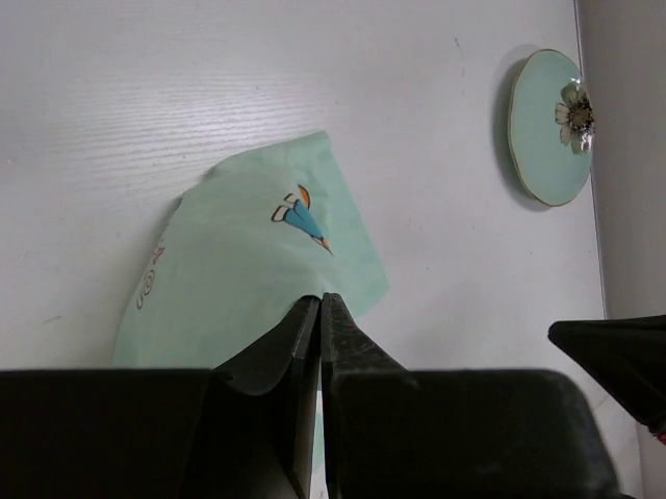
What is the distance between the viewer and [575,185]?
22.30 inches

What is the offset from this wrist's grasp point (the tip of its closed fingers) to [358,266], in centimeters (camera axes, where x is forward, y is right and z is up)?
(24.0, 2.7, 0.5)

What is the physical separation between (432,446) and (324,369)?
52 mm

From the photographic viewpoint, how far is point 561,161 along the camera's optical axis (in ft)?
1.82

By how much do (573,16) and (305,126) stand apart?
0.48 m

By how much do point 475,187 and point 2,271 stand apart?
0.44 meters

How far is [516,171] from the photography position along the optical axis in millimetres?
518

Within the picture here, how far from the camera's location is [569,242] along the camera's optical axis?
1.976 ft

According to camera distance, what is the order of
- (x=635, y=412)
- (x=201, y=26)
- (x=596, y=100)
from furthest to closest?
(x=596, y=100) > (x=201, y=26) > (x=635, y=412)

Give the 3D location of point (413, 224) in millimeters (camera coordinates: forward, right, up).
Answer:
(426, 81, 33)

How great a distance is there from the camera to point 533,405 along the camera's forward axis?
32mm

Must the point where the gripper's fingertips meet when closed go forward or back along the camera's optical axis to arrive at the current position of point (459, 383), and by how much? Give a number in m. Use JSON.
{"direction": "back", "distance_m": 0.116}

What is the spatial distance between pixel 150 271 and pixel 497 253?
0.40 m

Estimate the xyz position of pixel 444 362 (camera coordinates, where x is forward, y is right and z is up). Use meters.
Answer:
(0.467, 0.125, -0.123)

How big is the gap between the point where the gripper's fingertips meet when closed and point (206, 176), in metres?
0.20

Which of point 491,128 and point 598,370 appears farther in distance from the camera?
point 491,128

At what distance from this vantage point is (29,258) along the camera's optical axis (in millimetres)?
251

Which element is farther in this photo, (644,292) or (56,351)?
(644,292)

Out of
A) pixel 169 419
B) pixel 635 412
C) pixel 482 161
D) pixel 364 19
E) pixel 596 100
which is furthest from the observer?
pixel 596 100

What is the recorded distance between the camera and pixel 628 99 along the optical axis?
607 millimetres

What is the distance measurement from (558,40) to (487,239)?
30.8 centimetres

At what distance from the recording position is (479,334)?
1.631ft

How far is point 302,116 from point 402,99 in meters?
0.12

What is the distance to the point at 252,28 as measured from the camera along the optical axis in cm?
32.0

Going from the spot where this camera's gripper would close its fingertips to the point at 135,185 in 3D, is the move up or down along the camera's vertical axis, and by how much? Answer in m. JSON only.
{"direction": "up", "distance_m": 0.065}

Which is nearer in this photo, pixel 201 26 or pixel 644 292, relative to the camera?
pixel 201 26

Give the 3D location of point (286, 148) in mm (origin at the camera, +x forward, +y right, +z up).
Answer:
(339, -41, 90)
